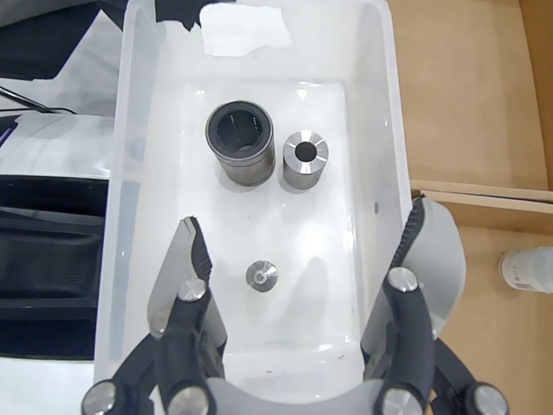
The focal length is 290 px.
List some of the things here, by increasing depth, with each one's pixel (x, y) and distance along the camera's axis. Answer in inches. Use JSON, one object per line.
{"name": "silver metal cylinder", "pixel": [262, 275], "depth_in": 9.0}
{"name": "silver metal cylinder", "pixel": [305, 154], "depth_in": 9.7}
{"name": "silver metal cylinder", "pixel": [240, 134], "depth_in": 9.9}

